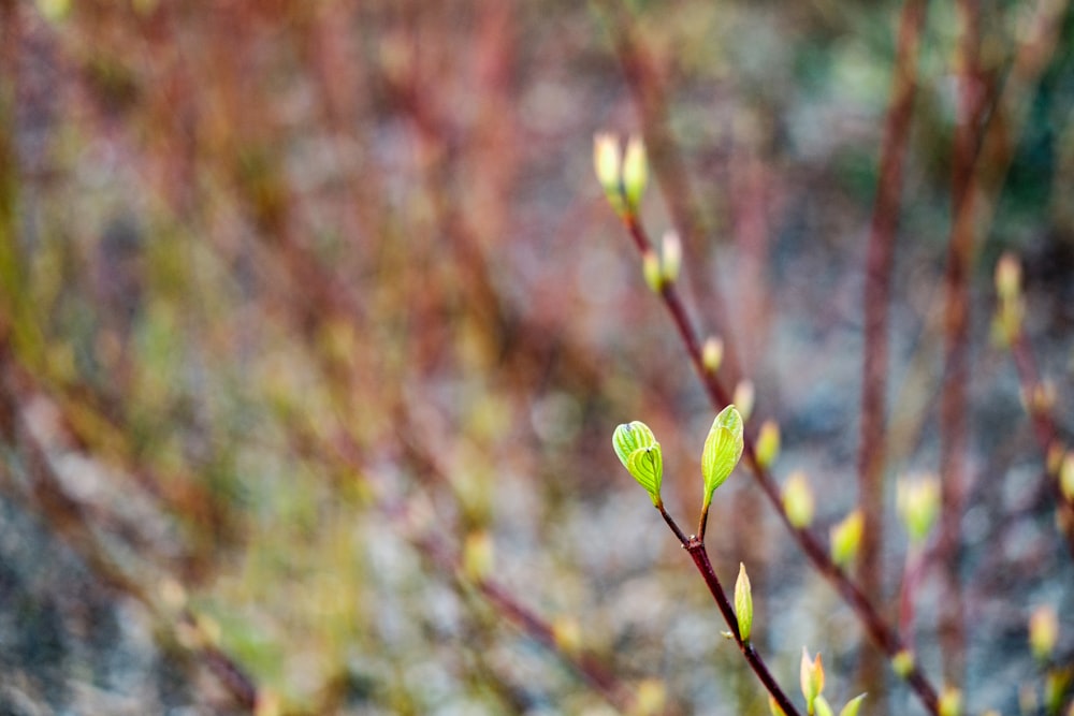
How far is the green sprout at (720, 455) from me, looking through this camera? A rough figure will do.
27 centimeters
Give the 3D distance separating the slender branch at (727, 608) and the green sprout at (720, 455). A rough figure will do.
3 centimeters
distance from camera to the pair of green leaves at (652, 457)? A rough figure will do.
27 centimeters
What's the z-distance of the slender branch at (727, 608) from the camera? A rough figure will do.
29 centimeters
